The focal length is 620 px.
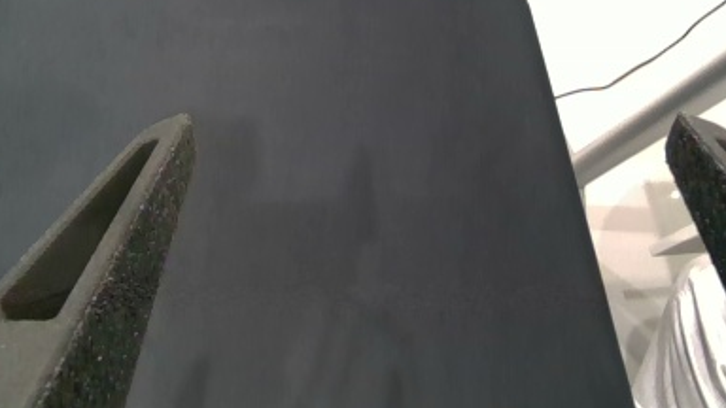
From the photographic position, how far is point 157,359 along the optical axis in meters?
0.326

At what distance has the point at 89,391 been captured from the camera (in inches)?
3.20

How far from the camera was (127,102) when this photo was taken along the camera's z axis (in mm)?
361

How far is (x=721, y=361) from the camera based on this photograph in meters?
0.743

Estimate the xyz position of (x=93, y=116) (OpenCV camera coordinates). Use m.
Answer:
(-0.155, -0.051, 0.353)

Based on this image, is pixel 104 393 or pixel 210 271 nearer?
pixel 104 393

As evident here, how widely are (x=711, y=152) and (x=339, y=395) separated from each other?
0.909 feet

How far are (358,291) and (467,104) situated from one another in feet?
0.522

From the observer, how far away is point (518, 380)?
1.248 ft

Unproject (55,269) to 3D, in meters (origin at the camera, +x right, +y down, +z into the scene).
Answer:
(-0.043, 0.009, 0.087)

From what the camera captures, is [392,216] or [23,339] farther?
[392,216]

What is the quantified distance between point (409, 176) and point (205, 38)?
15.9cm

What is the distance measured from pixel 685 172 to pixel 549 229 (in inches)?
12.31

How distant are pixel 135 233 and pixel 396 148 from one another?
320 mm

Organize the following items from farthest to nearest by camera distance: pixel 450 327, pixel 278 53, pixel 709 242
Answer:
1. pixel 278 53
2. pixel 450 327
3. pixel 709 242

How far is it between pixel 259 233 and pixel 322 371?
86 mm

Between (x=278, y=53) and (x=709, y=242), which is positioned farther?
(x=278, y=53)

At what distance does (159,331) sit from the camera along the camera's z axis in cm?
33.1

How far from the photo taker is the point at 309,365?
1.138 feet

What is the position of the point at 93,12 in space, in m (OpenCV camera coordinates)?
(-0.166, -0.119, 0.374)

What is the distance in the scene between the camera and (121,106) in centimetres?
36.0

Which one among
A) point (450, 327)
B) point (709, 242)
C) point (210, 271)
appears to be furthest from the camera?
point (450, 327)

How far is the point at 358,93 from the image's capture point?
41.1cm
